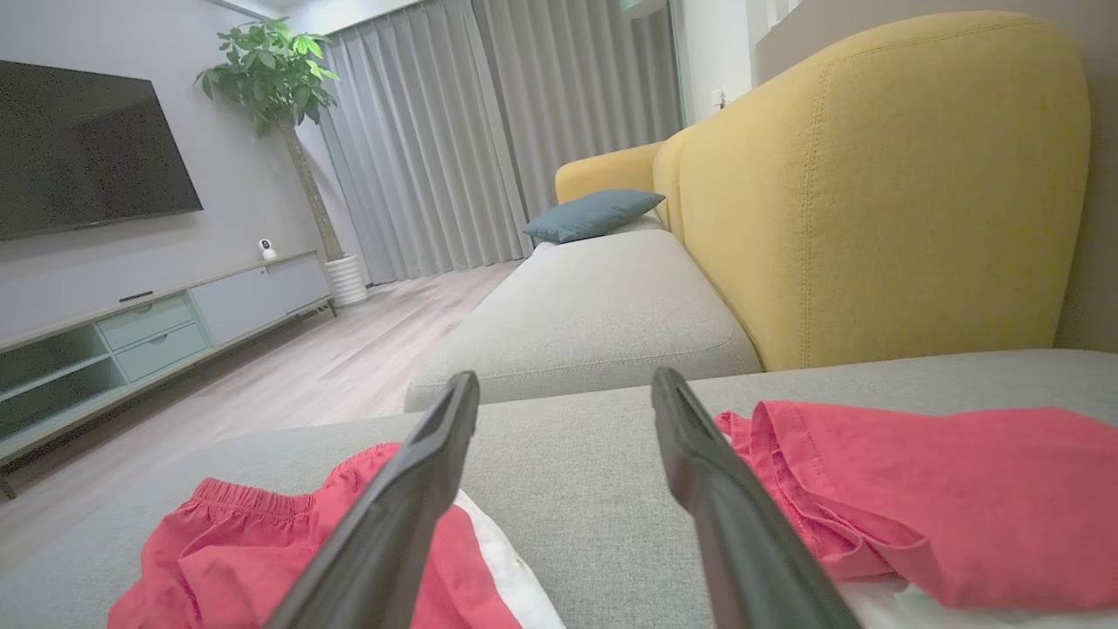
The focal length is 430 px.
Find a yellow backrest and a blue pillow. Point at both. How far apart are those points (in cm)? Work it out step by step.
Yellow backrest: at (883, 177), depth ≈ 42.6 cm
Blue pillow: at (591, 215), depth ≈ 167.0 cm
Difference across the image ≈ 40.3 cm
Depth difference = 167.0 − 42.6 = 124.4 cm
Total distance = √(difference across the image² + depth difference²) = √(40.3² + 124.4²) = 130.8 cm
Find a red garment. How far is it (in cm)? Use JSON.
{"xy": [961, 501], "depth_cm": 18.8}
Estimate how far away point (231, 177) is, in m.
2.80
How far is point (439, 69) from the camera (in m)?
3.42
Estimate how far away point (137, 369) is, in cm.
184.6
